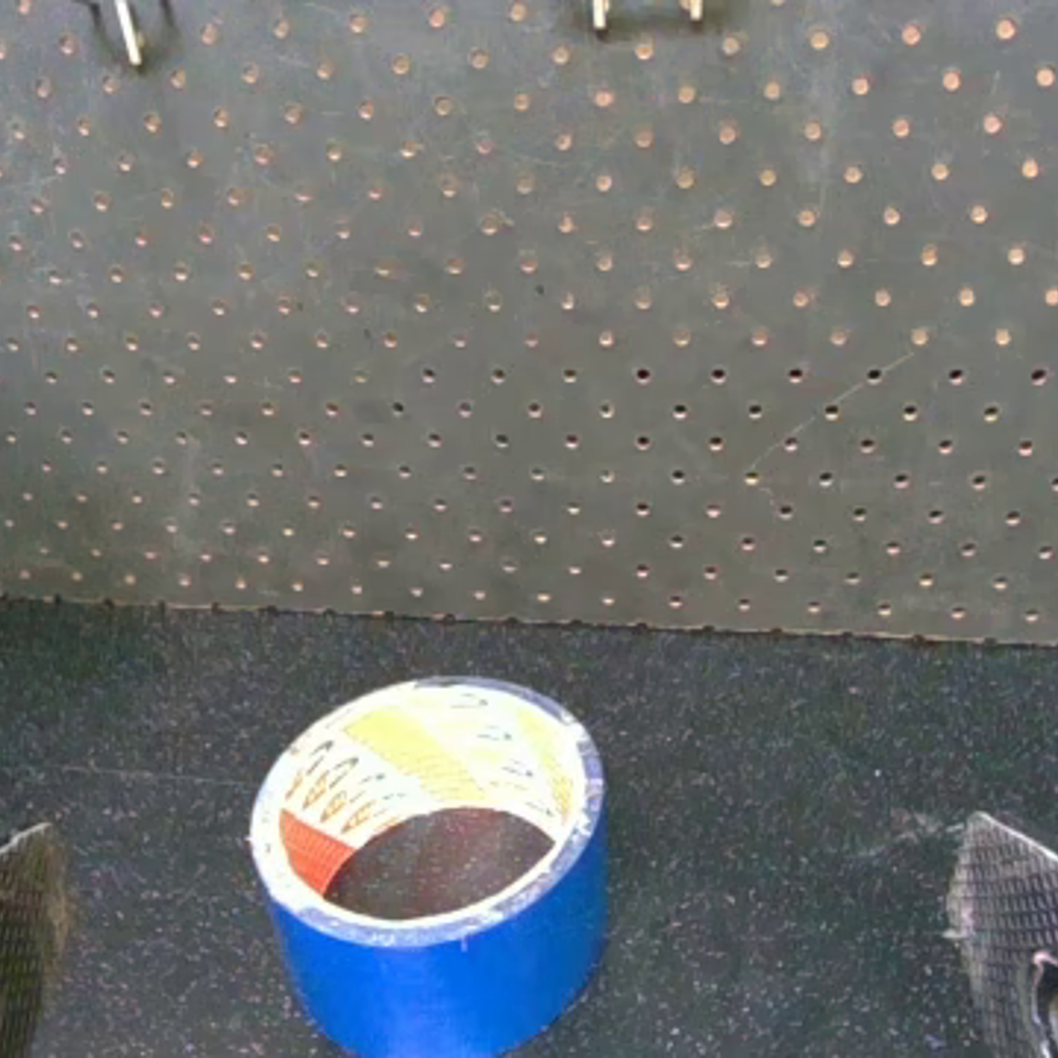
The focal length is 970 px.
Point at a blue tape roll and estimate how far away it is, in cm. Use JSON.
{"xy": [451, 983], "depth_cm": 21.8}
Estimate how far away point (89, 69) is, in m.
0.325
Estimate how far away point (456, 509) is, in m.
0.374
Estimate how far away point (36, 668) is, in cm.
38.7
